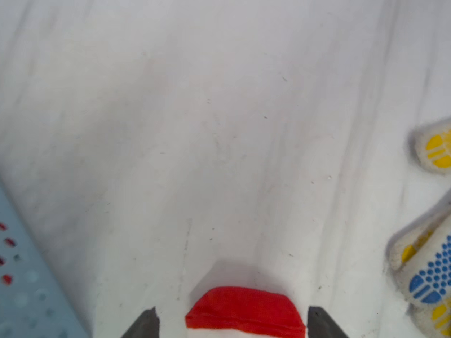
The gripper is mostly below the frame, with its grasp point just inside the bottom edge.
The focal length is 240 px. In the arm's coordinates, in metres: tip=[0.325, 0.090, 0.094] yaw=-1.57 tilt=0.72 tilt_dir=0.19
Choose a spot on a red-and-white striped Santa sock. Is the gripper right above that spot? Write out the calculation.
Red-and-white striped Santa sock: at (246, 326)
Where the gripper would land: (249, 290)
Error right in the image ≈ -0.002 m
Error up in the image ≈ -0.019 m
Image right, in the arm's axes = (cos(yaw), sin(yaw)) = (cos(-1.57), sin(-1.57)) = (0.001, -1.000)
Image up, in the arm's axes = (-sin(yaw), cos(yaw)) = (1.000, 0.001)
Move = error right · image right + error up · image up = -0.002 · (0.001, -1.000) + (-0.019) · (1.000, 0.001) = (-0.019, 0.002) m
New position = tip + move = (0.325, 0.090) + (-0.019, 0.002) = (0.306, 0.092) m
Distance to move = √((-0.019)² + 0.002²) = 0.019 m
Lined up (within 0.02 m)? 0.019 < 0.02, so yes
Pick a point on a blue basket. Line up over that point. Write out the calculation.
Blue basket: at (22, 334)
Where the gripper would land: (249, 290)
Error right in the image ≈ -0.120 m
Error up in the image ≈ -0.017 m
Image right, in the arm's axes = (cos(yaw), sin(yaw)) = (cos(-1.57), sin(-1.57)) = (0.001, -1.000)
Image up, in the arm's axes = (-sin(yaw), cos(yaw)) = (1.000, 0.001)
Move = error right · image right + error up · image up = -0.120 · (0.001, -1.000) + (-0.017) · (1.000, 0.001) = (-0.017, 0.120) m
New position = tip + move = (0.325, 0.090) + (-0.017, 0.120) = (0.308, 0.210) m
Distance to move = √((-0.017)² + 0.120²) = 0.121 m
Lined up already (within 0.02 m)? 0.121 ≥ 0.02, so no
